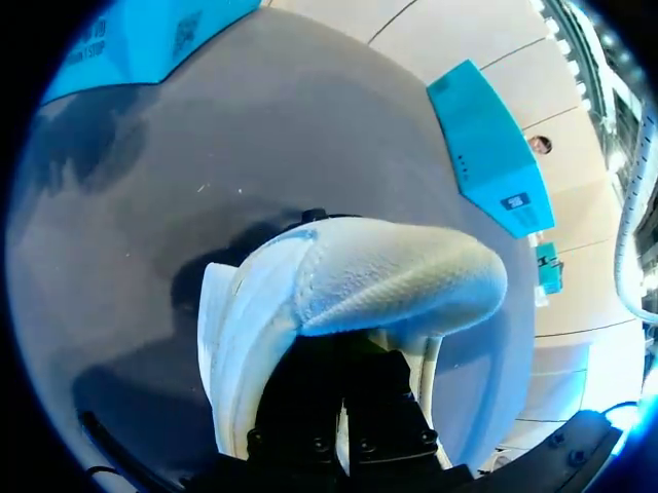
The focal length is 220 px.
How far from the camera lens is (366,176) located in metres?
0.190

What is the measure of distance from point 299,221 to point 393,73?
1.238ft

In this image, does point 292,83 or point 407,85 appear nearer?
point 292,83

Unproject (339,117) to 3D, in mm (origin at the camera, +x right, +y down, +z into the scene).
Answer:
(-3, -138, 190)

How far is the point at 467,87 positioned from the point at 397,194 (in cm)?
31.8

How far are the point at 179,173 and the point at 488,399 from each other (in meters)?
0.531

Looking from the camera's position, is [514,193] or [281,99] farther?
[514,193]

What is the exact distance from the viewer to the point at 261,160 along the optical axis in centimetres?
13.9

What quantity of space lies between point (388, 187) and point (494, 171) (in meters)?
0.189

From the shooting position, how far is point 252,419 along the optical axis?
5.1 cm

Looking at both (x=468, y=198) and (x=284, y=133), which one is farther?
(x=468, y=198)

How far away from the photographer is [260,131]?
142 millimetres

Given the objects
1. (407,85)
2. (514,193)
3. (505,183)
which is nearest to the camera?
(505,183)

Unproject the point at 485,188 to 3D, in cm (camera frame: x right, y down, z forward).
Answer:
(21.6, -9.8, 26.7)

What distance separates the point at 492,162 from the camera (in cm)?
24.4

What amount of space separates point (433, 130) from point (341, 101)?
193 mm

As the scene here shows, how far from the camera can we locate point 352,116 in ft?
0.659

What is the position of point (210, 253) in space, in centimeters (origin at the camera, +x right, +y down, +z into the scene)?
(-7.9, 0.0, 11.1)

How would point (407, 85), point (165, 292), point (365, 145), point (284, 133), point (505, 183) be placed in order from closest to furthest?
point (165, 292)
point (284, 133)
point (365, 145)
point (505, 183)
point (407, 85)

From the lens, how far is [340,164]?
177mm

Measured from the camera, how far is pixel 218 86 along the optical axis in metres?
0.125

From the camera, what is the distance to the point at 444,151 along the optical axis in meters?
0.307

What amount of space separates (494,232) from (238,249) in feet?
1.445
